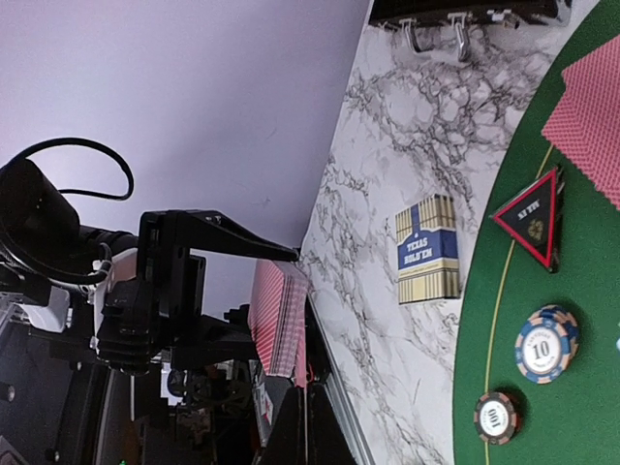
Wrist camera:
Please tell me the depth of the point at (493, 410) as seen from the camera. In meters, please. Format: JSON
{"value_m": 0.18}
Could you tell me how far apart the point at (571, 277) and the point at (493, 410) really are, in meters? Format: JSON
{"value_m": 0.10}
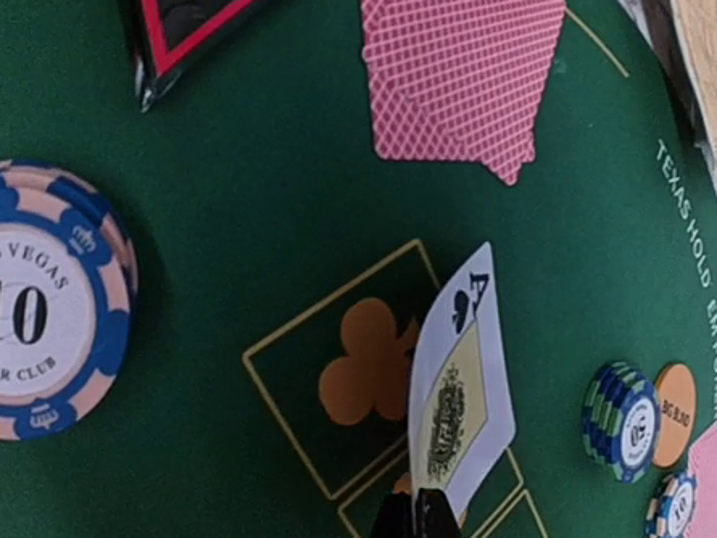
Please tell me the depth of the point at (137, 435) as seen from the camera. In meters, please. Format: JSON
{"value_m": 0.10}
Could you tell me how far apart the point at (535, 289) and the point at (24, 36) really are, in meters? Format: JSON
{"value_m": 0.15}
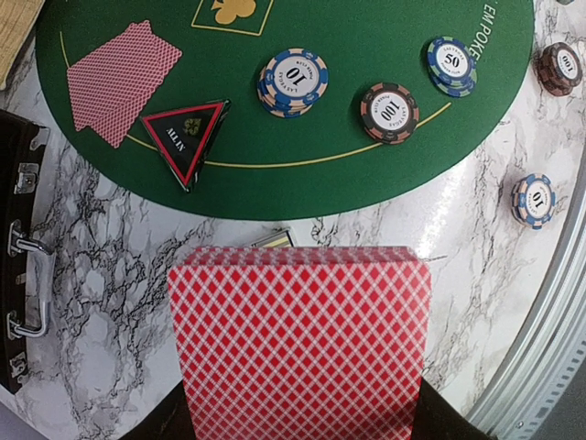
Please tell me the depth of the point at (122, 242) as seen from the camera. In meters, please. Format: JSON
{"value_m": 0.21}
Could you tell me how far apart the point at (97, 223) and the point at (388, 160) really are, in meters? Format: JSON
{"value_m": 0.23}
